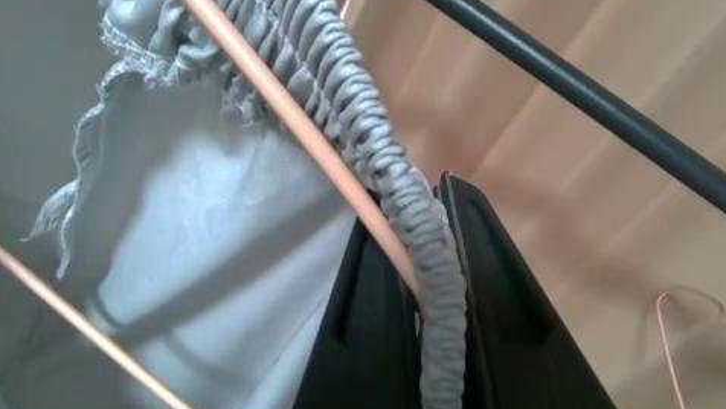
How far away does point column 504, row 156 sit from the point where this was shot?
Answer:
~25.3 inches.
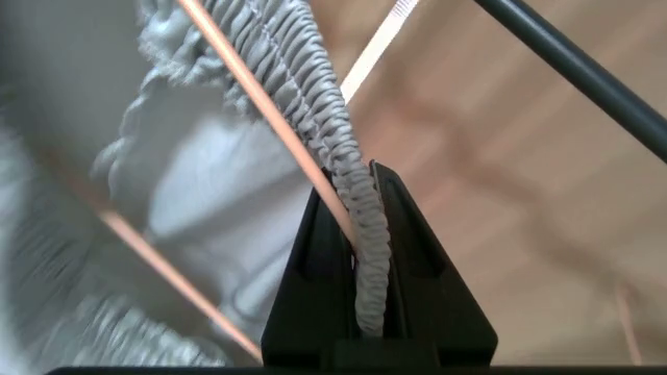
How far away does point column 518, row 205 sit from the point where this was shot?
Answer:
~22.8 inches.
